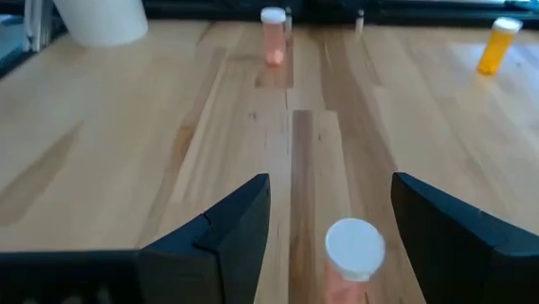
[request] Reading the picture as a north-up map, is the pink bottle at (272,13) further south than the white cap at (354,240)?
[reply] no
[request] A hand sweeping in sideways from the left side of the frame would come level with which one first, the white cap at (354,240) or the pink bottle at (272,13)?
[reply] the pink bottle
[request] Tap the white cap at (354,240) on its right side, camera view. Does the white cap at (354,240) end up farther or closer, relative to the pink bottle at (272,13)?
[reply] closer
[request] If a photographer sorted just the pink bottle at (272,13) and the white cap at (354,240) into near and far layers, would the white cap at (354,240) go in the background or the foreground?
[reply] the foreground
